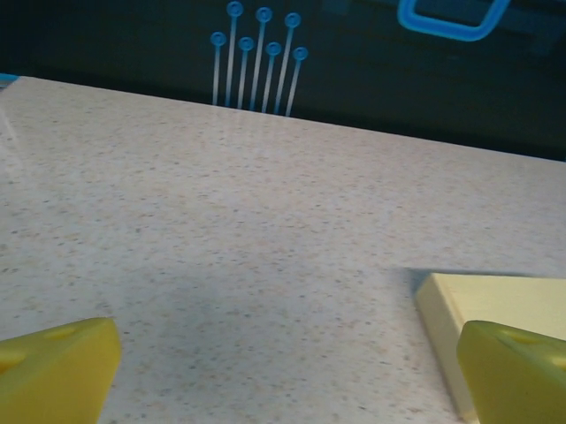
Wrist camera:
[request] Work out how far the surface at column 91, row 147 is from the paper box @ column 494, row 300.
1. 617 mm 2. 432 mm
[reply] 2.
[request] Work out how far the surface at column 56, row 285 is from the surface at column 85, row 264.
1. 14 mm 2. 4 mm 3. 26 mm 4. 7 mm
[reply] 3.
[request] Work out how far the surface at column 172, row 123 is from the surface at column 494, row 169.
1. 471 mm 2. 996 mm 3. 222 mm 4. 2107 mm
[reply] 1.
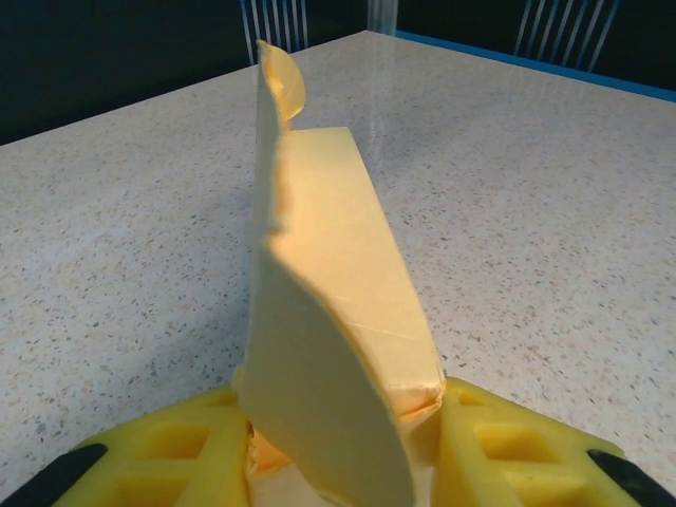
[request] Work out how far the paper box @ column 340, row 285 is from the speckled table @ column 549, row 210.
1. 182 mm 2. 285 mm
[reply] 2.
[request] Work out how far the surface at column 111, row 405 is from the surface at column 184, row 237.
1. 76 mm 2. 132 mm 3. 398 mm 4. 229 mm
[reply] 2.
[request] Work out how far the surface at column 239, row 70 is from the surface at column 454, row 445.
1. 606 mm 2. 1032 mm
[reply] 1.
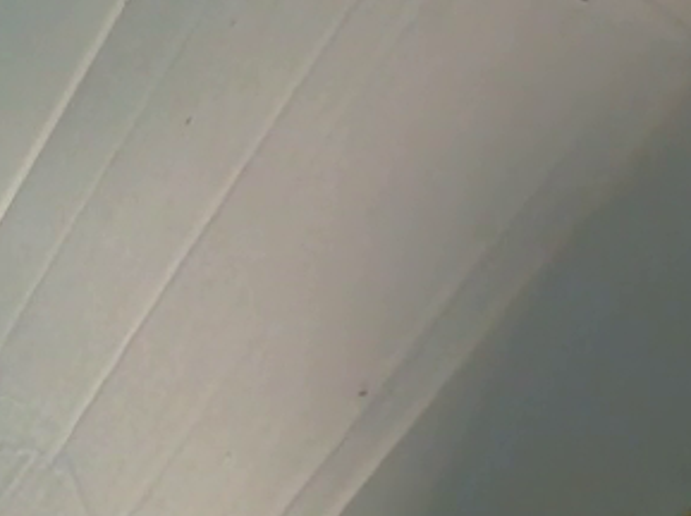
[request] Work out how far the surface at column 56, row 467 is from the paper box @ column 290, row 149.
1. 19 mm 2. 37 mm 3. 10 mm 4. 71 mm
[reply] 4.
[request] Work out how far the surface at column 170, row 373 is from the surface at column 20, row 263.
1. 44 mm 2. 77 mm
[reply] 1.
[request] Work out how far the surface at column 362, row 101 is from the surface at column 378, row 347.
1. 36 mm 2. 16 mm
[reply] 1.
